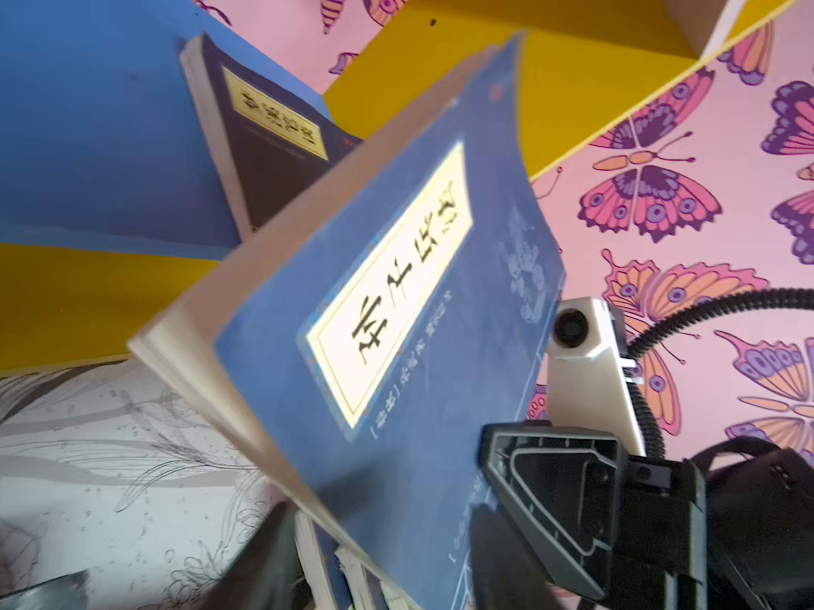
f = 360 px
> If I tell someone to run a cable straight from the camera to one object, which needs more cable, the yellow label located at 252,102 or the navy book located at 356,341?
The yellow label
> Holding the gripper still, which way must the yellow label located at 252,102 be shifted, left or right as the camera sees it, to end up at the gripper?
Right
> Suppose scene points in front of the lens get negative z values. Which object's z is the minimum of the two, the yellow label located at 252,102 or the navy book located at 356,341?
The yellow label
